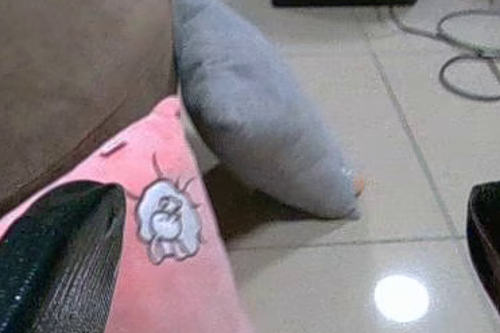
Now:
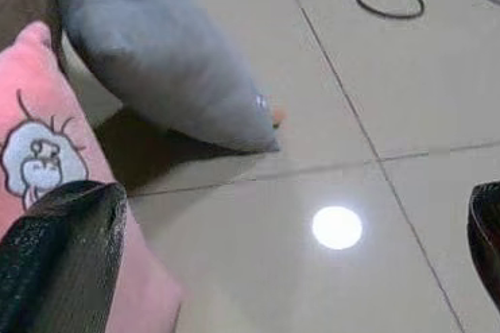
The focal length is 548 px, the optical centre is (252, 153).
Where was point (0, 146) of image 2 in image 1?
[137, 199]
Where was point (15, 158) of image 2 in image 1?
[147, 210]
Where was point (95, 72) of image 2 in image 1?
[205, 138]
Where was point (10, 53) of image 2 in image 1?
[149, 121]
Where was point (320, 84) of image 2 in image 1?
[400, 158]
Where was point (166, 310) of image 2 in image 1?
out of view
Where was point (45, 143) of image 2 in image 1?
[170, 199]
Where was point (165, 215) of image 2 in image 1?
[248, 269]
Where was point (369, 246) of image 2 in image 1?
[439, 317]
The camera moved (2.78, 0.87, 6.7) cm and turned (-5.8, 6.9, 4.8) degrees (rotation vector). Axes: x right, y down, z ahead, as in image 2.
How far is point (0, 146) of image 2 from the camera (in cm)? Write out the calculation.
Match in image 1: (137, 199)
Lens distortion: small
Corrected for the turn = (137, 199) rotated by (5.8, -6.9, -4.8) degrees = (69, 157)
Parallax in x = 69 − 0 = 69 px
Pixels from centre = 69 − 252 = -183 px
Depth = (focal length × move right − pixels from centre × move ahead) / parallax = (548 × 2.78 − (-183) × 6.7) / 69 = (1523.44 − (-1226.1)) / 69 = 2749.54 / 69 = 39.8 cm
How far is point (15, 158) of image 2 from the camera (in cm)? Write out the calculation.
Match in image 1: (147, 210)
Lens distortion: small
Corrected for the turn = (147, 210) rotated by (5.8, -6.9, -4.8) degrees = (81, 167)
Parallax in x = 81 − 15 = 66 px
Pixels from centre = 81 − 252 = -171 px
Depth = (focal length × move right − pixels from centre × move ahead) / parallax = (548 × 2.78 − (-171) × 6.7) / 66 = (1523.44 − (-1145.7)) / 66 = 2669.14 / 66 = 40.4 cm
